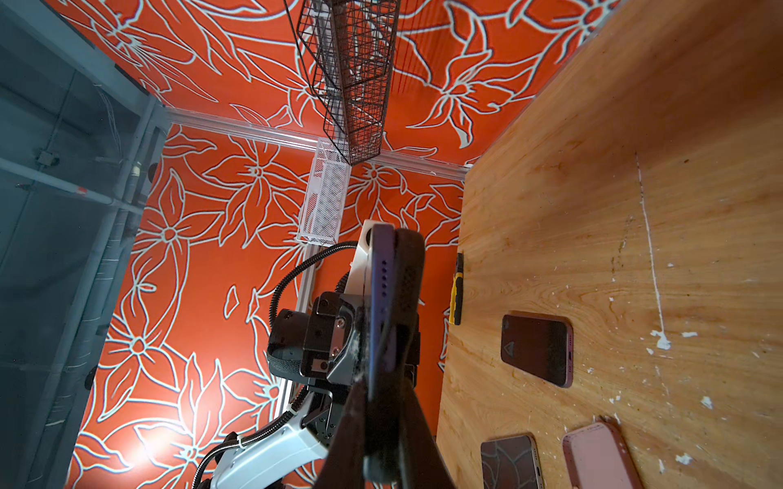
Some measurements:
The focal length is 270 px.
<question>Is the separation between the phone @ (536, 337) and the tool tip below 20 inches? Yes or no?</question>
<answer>yes</answer>
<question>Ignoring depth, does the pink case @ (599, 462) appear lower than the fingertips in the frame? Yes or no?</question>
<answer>yes</answer>
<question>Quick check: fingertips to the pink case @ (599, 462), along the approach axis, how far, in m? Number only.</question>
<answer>0.079</answer>
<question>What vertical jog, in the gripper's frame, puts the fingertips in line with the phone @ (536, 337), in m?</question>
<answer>0.196 down</answer>
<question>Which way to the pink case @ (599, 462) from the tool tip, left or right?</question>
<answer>right</answer>
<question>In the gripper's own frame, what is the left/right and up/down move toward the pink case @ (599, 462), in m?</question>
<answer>0.208 to the right, 0.210 down</answer>
